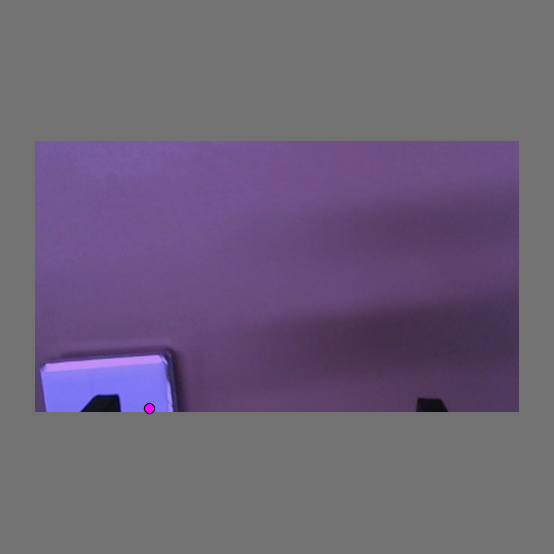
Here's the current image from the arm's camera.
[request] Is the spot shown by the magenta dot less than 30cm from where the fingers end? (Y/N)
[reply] Y
